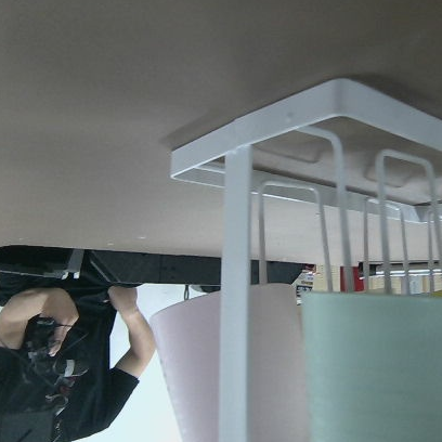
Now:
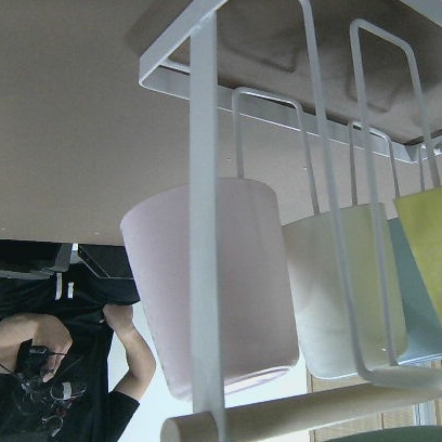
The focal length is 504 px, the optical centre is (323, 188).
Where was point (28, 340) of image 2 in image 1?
[36, 315]
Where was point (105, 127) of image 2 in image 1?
[131, 187]
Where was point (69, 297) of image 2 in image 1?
[76, 277]
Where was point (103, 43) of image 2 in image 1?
[139, 143]
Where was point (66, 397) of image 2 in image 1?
[69, 374]
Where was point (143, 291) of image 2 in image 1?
[169, 388]
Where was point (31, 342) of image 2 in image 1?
[40, 315]
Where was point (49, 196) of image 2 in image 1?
[69, 223]
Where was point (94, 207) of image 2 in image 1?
[111, 230]
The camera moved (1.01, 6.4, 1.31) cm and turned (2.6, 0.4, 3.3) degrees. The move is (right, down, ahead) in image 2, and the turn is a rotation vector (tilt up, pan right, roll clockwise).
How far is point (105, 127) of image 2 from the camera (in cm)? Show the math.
Same point in image 1: (131, 187)
Lens distortion: small
With the camera's turn undone = (131, 187) rotated by (-2.6, -0.4, -3.3) degrees = (128, 221)
Parallax in y = 221 − 127 = 94 px
Pixels from centre = 221 − 188 = 33 px
Depth = (focal length × move down − pixels from centre × move ahead) / parallax = (504 × 6.4 − 33 × 1.31) / 94 = (3225.6 − 43.23) / 94 = 3182.37 / 94 = 33.9 cm
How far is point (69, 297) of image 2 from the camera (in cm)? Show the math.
Same point in image 1: (76, 277)
Lens distortion: small
With the camera's turn undone = (76, 277) rotated by (-2.6, -0.4, -3.3) degrees = (75, 316)
Parallax in y = 316 − 297 = 19 px
Pixels from centre = 316 − 188 = 128 px
Depth = (focal length × move down − pixels from centre × move ahead) / parallax = (504 × 6.4 − 128 × 1.31) / 19 = (3225.6 − 167.68) / 19 = 3057.92 / 19 = 160.9 cm
